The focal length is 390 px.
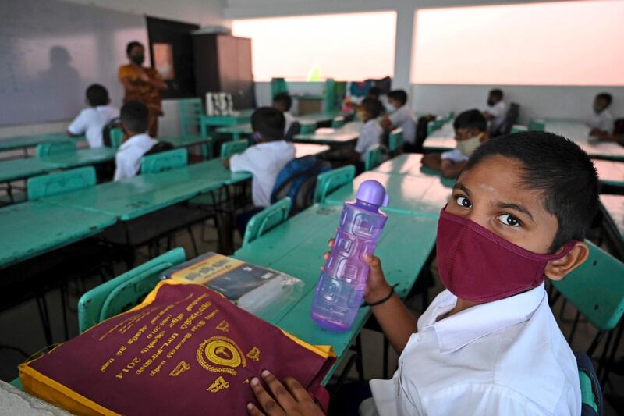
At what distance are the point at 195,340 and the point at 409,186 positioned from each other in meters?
1.83

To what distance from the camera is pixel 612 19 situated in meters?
6.27

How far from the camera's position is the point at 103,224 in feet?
5.44

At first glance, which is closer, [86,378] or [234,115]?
[86,378]

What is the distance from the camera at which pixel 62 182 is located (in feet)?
6.73

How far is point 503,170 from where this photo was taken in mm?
678

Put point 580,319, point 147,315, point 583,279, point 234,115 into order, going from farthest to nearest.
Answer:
point 234,115, point 580,319, point 583,279, point 147,315

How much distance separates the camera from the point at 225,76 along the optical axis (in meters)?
7.18

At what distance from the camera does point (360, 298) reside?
39.2 inches

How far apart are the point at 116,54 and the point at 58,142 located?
9.05 feet

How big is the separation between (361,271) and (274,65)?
840 cm

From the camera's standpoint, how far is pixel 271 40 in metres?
8.50

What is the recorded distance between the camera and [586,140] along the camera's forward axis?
4.31 meters

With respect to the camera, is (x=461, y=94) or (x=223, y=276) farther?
(x=461, y=94)

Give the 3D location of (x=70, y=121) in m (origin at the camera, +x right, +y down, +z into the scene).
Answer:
(-3.13, -1.12, 5.05)

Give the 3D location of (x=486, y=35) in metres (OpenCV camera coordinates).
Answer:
(3.14, -3.11, 7.03)

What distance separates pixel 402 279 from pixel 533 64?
7.24 m

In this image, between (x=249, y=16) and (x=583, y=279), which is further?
(x=249, y=16)

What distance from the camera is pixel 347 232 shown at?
1.15 meters

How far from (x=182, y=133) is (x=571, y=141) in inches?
266

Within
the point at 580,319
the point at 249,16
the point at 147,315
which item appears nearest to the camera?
the point at 147,315

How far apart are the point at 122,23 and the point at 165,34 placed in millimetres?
938

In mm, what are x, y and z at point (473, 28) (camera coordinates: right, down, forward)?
(2937, -3255, 7078)
